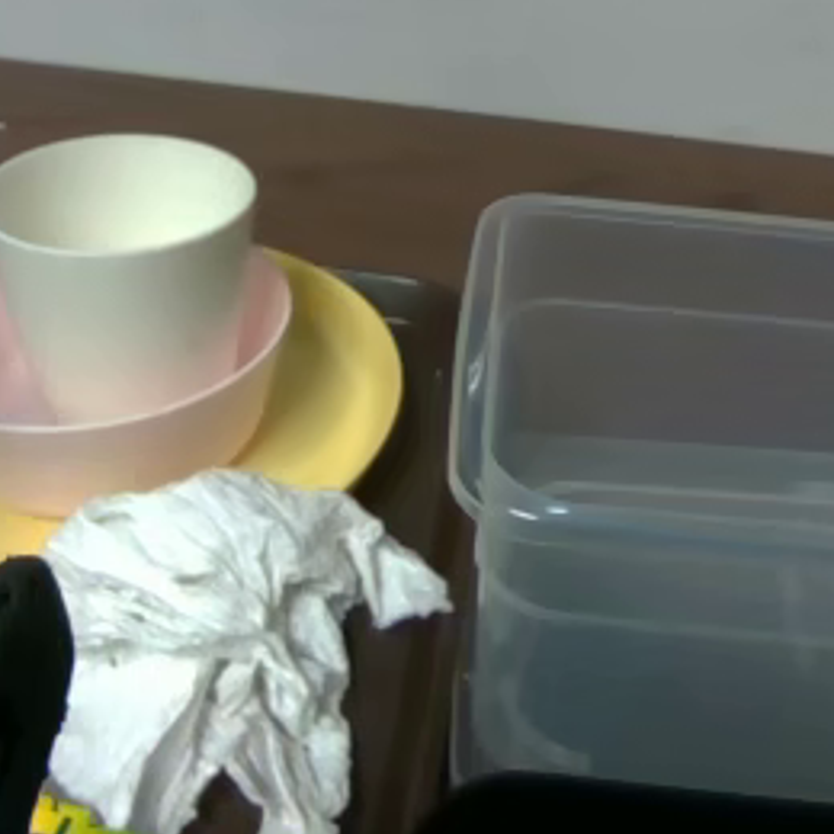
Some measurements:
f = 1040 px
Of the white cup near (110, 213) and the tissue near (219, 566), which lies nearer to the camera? the tissue
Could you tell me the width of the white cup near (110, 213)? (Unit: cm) about 6.8 centimetres
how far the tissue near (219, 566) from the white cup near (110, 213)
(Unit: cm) about 12.5 centimetres
